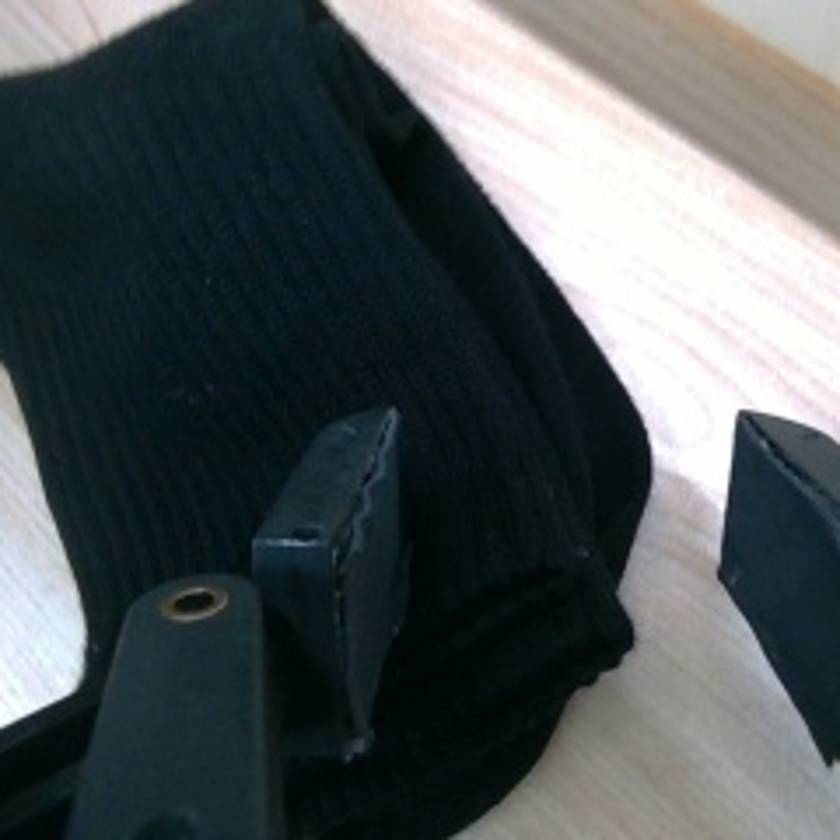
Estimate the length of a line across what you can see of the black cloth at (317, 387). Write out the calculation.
Physical span ≈ 7.8 cm
Endpoints: (57, 520), (544, 273)
Apparent span = √((544 − 57)² + (520 − 273)²) = 546 px
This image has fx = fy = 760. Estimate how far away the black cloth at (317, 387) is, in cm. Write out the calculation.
Distance from the camera = focal length × physical span / apparent span = 760 × 7.8 / 546 = 10.9 cm
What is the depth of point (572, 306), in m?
0.138
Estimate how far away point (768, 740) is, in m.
0.119
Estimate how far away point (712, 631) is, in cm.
12.4
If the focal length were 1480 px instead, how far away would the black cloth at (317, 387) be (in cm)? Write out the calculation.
Distance from the camera = focal length × physical span / apparent span = 1480 × 7.8 / 546 = 21.1 cm
